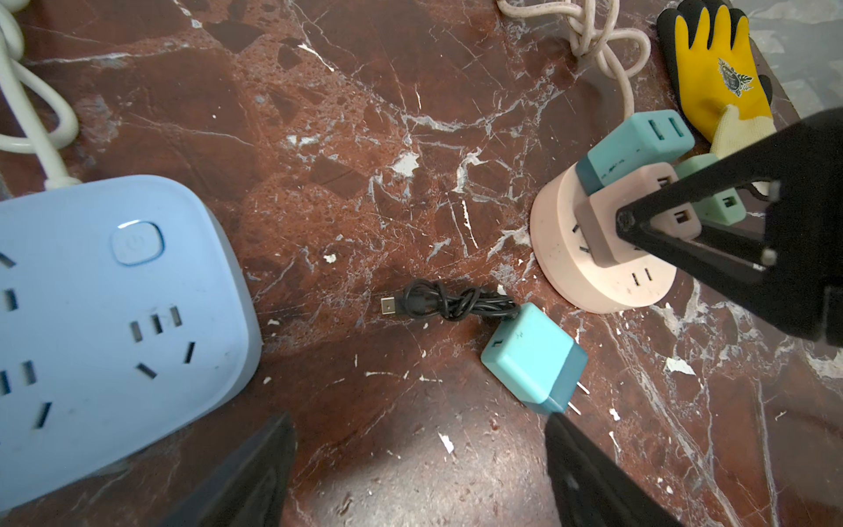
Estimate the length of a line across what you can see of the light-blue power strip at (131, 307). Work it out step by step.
Physical size ≈ 9.9 cm
Opposite edges: (131, 176), (131, 454)
Apparent size = 454 - 176 = 278 px
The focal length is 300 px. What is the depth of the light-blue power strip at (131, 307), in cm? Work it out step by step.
Depth = focal length * physical size / apparent size = 300 * 9.9 / 278 = 10.7 cm
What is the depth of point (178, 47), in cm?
17.3
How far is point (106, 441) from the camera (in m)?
0.099
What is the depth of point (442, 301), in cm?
15.4
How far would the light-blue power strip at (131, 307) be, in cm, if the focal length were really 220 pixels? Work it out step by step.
Depth = focal length * physical size / apparent size = 220 * 9.9 / 278 = 7.8 cm
